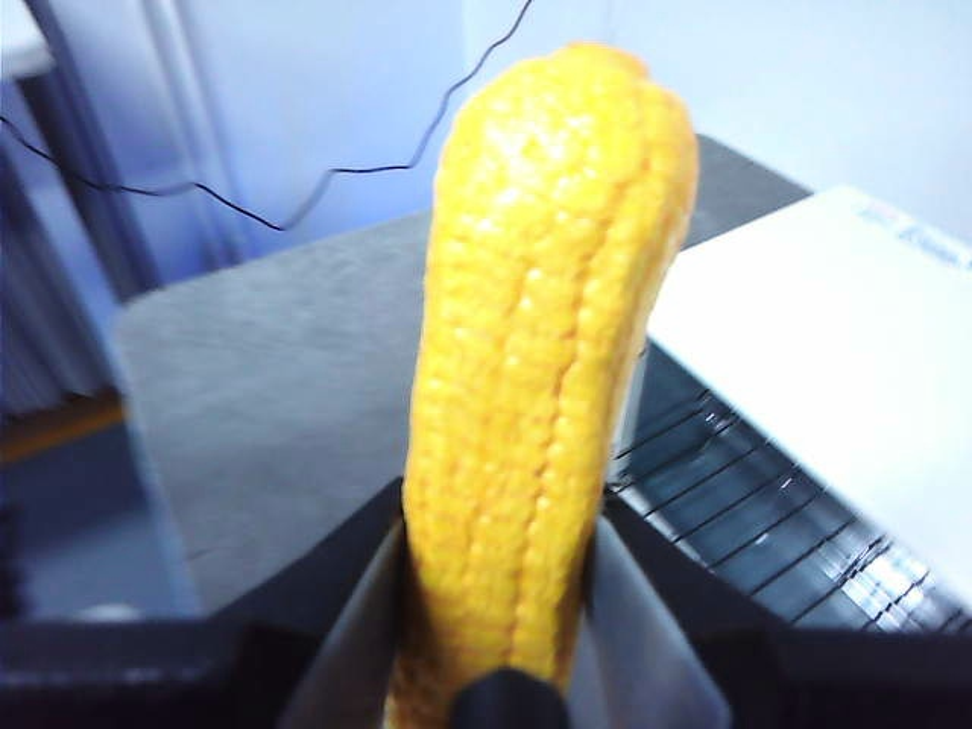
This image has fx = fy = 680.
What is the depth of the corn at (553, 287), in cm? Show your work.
Physical size ≈ 9.1 cm
Edge pixels: (511, 665), (581, 45)
Apparent size = √((581 - 511)² + (665 - 45)²) = 624 px
Distance = focal length × physical size / apparent size = 680 × 9.1 / 624 = 9.9 cm
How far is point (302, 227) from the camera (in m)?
1.510
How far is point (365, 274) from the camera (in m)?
0.734
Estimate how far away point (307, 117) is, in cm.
136.4
